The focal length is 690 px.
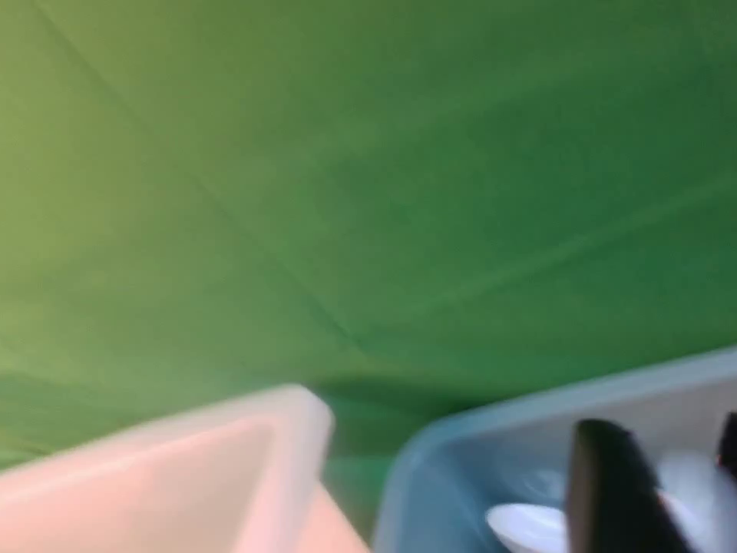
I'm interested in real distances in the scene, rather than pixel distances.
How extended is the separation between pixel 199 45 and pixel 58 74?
0.210 feet

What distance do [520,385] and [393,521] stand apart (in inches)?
3.29

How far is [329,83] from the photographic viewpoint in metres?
0.251

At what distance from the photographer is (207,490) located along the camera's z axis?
1.219 ft

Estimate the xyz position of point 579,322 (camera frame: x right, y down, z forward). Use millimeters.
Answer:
(88, 19, 286)

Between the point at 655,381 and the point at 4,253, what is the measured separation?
30.9 centimetres

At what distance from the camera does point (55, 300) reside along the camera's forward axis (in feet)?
1.215

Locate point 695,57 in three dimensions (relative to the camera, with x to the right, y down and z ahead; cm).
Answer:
(10.1, -6.8, 21.2)

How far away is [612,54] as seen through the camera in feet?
0.716

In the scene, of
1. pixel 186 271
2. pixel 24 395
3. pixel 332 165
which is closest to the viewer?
pixel 332 165

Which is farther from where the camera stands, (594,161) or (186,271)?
(186,271)

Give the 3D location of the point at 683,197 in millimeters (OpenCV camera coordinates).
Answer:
(111, -28, 241)

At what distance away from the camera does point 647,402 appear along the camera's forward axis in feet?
0.884

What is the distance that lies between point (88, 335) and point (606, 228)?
273 millimetres

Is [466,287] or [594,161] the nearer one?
[594,161]

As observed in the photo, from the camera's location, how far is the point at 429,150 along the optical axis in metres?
0.256

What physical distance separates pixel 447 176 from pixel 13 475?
0.336 metres

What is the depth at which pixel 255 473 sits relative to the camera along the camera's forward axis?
348mm

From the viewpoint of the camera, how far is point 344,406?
1.176 feet

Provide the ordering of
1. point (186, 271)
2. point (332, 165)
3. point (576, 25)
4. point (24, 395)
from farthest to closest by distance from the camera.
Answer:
point (24, 395) → point (186, 271) → point (332, 165) → point (576, 25)

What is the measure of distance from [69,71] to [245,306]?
12.3cm

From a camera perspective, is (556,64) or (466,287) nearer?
(556,64)

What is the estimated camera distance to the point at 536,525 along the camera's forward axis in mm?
309
